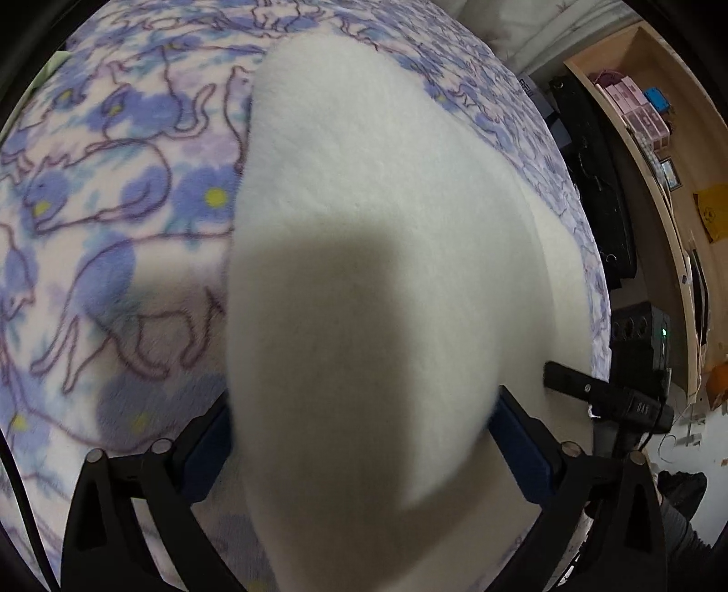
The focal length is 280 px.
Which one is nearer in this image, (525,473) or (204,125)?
(525,473)

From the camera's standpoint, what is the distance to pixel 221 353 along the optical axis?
0.384ft

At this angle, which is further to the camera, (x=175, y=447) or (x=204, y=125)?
(x=204, y=125)

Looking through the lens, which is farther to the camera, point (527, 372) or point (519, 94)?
point (519, 94)

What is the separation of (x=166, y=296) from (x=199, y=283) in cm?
1.8

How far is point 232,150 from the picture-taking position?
13.2cm

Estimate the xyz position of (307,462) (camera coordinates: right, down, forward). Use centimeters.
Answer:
(-2.1, 5.9, 9.5)

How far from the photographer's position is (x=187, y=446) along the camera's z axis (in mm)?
69

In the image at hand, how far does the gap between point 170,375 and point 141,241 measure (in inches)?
2.64

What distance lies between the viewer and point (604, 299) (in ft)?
1.32

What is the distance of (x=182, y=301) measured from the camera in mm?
112

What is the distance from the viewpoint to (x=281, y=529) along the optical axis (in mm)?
90

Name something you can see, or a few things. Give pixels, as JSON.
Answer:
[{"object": "wooden shelf", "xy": [645, 136]}, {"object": "black bag", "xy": [596, 181]}, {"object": "large cream fleece garment", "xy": [364, 191]}]

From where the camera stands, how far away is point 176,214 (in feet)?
0.38

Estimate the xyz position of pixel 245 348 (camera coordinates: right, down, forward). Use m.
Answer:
(-0.045, 0.015, 0.102)

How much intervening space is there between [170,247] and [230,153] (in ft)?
0.21

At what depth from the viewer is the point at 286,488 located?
3.65 inches

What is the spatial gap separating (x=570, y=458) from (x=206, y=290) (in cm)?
16.0
